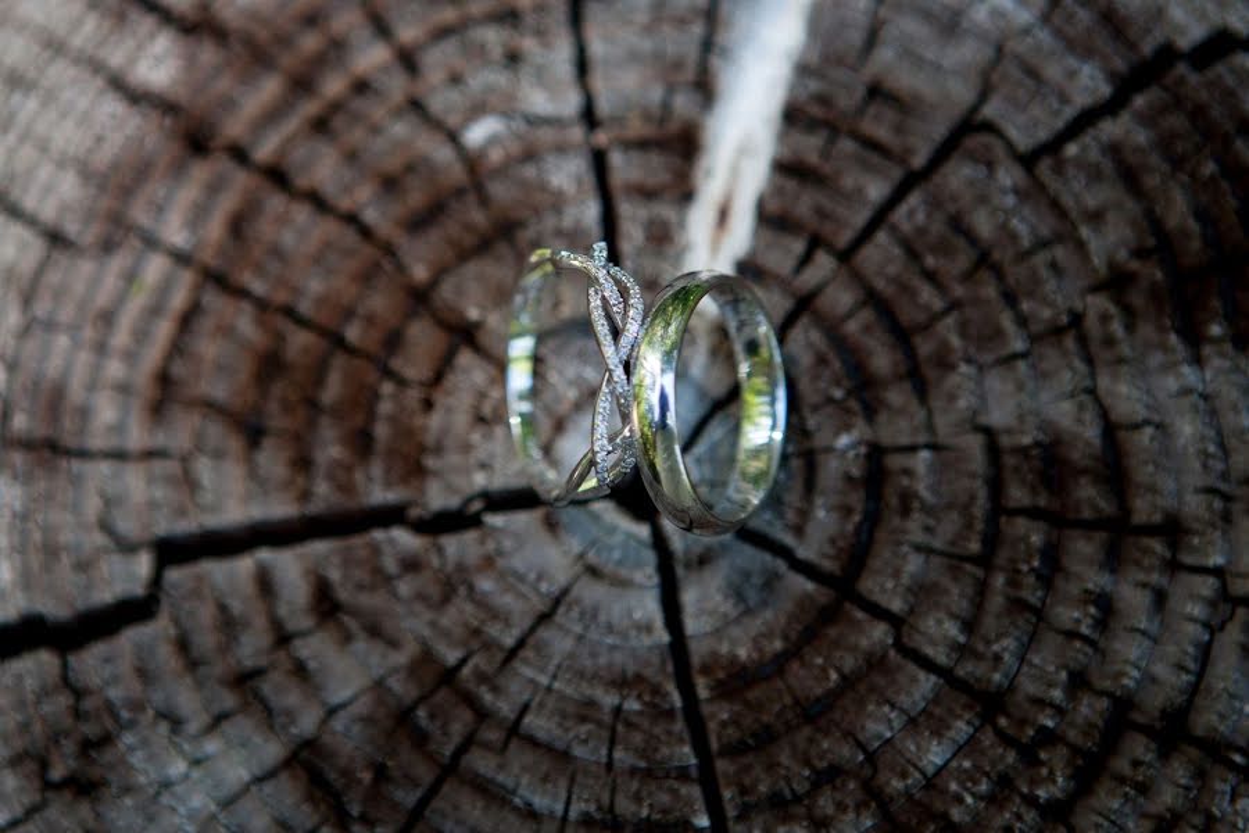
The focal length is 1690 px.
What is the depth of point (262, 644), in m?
0.124
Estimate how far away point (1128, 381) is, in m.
0.124
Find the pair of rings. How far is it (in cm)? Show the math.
Position in the image: (650, 390)
Edge pixels: (516, 288), (772, 482)
Span in the image = √((772 − 516)² + (482 − 288)²) = 321 px
Physical span ≈ 2.5 cm
Depth = focal length × physical span ÷ span in the image = 1690 × 2.5 ÷ 321 = 13.2 cm
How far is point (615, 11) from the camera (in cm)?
13.6
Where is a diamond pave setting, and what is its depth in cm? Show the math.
Position in the image: (615, 378)
Edge pixels: (604, 245), (607, 489)
Span in the image = √((607 − 604)² + (489 − 245)²) = 244 px
Physical span ≈ 1.9 cm
Depth = focal length × physical span ÷ span in the image = 1690 × 1.9 ÷ 244 = 13.2 cm
